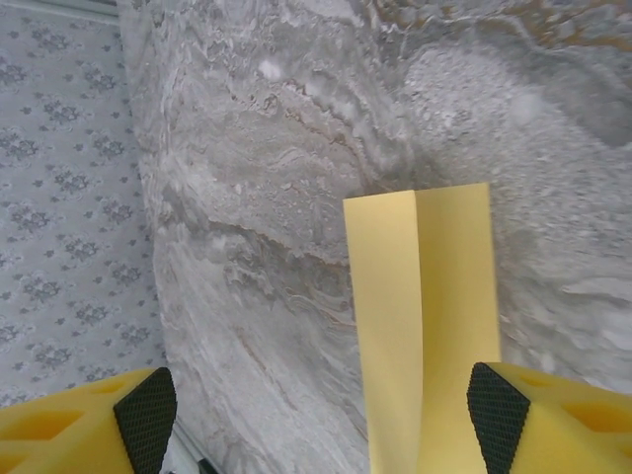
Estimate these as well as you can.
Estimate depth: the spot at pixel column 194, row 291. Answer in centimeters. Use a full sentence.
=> The estimated depth of the spot at pixel column 194, row 291 from the camera is 50.8 cm.
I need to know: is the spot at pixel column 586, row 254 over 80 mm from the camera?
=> yes
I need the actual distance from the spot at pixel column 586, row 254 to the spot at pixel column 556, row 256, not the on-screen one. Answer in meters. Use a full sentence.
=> The distance of the spot at pixel column 586, row 254 from the spot at pixel column 556, row 256 is about 0.010 m.
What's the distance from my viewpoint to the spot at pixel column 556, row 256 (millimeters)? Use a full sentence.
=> The range from the camera to the spot at pixel column 556, row 256 is 153 mm.
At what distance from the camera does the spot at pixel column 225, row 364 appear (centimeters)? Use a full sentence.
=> The camera sees the spot at pixel column 225, row 364 at a depth of 45.6 cm.
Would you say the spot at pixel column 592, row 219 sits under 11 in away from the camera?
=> yes
